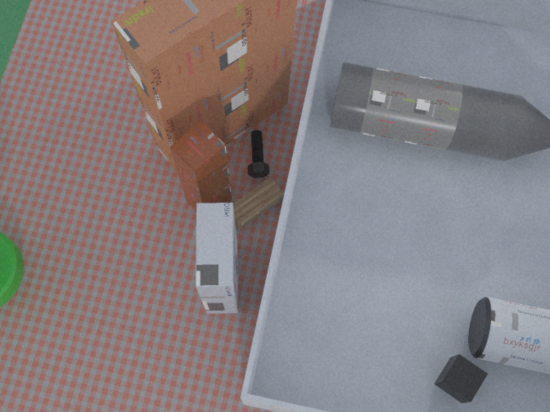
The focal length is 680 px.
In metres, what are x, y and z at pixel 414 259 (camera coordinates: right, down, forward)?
(0.180, 0.069, 0.882)

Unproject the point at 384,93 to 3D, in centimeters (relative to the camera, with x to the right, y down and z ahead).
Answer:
(13.8, -14.2, 86.0)

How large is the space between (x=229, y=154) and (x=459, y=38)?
376 mm

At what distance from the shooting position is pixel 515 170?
0.925 meters

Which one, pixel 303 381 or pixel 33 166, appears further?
pixel 33 166

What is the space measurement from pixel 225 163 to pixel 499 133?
349 millimetres

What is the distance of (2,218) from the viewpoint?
35.04 inches

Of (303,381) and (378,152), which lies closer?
(303,381)

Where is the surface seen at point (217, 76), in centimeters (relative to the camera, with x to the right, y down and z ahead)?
(-6.4, -14.3, 74.8)

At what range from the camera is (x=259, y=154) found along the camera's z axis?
0.906 m

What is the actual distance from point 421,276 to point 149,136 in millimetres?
409

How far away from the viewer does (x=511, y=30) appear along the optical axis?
99.5 cm

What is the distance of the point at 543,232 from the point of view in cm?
89.8

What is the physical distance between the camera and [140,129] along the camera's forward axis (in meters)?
0.935

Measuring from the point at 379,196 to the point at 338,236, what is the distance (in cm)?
7.9

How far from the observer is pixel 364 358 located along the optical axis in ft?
2.759

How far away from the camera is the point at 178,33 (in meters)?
0.643

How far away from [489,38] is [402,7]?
132 millimetres

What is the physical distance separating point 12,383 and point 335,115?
1.711 ft

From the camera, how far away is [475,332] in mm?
822

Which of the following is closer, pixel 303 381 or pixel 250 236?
pixel 303 381
